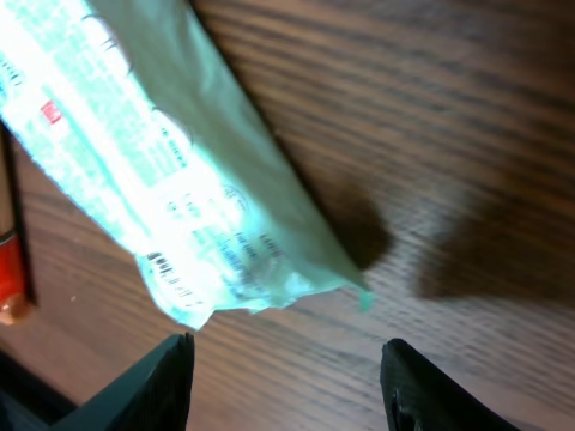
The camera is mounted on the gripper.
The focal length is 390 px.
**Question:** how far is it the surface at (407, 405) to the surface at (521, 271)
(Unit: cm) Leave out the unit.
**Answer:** 4.1

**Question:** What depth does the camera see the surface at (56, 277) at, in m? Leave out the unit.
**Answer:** 0.197

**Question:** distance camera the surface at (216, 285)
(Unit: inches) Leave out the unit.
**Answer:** 4.2

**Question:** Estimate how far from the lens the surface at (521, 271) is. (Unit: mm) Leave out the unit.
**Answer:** 88

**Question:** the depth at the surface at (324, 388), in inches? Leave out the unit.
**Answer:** 5.4

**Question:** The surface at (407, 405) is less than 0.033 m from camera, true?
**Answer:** No.

